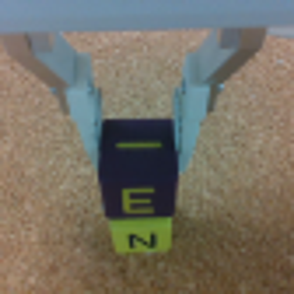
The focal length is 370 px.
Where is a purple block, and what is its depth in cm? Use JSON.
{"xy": [138, 169], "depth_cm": 16.7}
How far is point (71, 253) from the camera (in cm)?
22.8
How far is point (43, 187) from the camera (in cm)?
25.6
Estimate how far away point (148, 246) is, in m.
0.215
